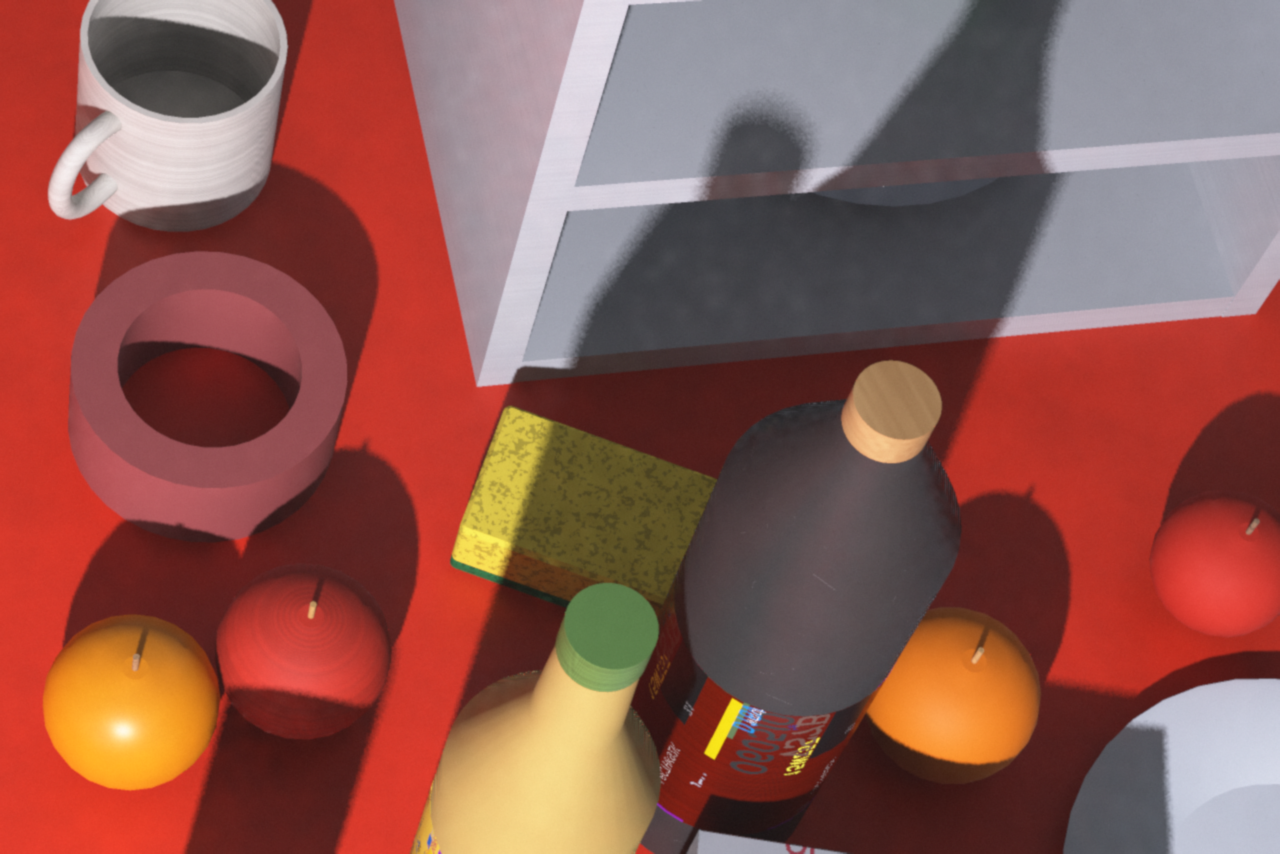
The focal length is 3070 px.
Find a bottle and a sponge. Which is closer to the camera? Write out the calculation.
Bottle: at (795, 605), depth ≈ 105.3 cm
Sponge: at (576, 513), depth ≈ 128.4 cm
Depths: 105.3 < 128.4
Answer: bottle
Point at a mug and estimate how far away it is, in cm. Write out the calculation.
Pixel: (174, 80)
Edges: (77, 96), (275, 124)
Size in pixels = sqrt((275 - 77)^2 + (124 - 96)^2) = 200 px
True size ≈ 8.5 cm
Distance from the camera = focal length * true size / size in pixels = 3070 * 8.5 / 200 = 130.5 cm
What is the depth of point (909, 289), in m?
1.393
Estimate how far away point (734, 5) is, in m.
1.279
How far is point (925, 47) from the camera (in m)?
1.287
